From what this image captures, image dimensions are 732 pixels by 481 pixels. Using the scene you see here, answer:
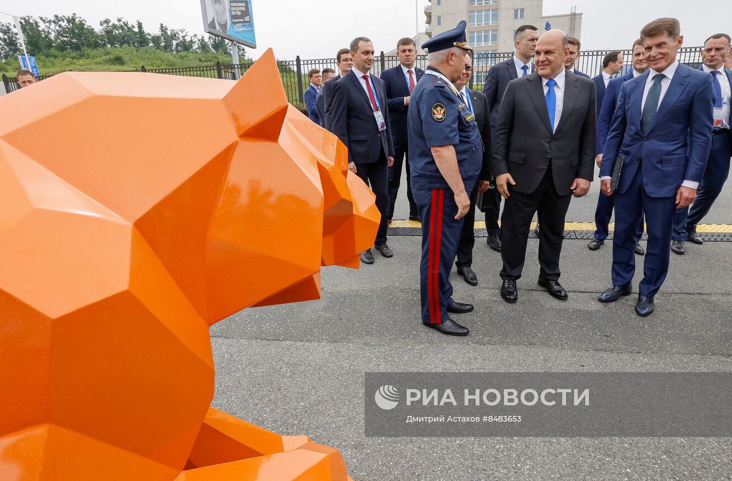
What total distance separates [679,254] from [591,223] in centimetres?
116

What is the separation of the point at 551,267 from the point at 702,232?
2.67 m

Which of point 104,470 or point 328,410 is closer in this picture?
point 104,470

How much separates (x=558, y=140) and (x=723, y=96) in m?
2.32

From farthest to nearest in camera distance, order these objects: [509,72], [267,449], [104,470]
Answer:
[509,72], [267,449], [104,470]

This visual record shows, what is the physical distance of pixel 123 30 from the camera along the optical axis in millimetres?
54287

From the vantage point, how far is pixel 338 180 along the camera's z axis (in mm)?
1218

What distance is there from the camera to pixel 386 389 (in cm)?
238

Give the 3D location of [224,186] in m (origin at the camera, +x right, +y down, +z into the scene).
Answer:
(-0.29, -0.11, 0.88)

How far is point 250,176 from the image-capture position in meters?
0.91

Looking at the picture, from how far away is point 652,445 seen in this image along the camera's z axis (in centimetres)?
196

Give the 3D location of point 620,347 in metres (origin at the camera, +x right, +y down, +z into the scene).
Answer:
(1.62, 0.68, 2.73)

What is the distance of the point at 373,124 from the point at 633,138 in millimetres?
2120

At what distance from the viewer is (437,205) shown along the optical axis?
2.76m

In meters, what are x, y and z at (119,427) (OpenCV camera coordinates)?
(-0.43, 0.32, 0.74)

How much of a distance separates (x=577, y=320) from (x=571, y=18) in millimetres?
48970

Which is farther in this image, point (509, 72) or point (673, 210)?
point (509, 72)

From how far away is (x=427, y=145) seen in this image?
2.68 meters

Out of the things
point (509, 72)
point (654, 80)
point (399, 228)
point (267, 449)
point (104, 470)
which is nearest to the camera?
point (104, 470)

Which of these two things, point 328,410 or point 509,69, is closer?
point 328,410

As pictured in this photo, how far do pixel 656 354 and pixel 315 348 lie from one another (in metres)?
2.12

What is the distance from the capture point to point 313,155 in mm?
1140

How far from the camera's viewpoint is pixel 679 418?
2112mm
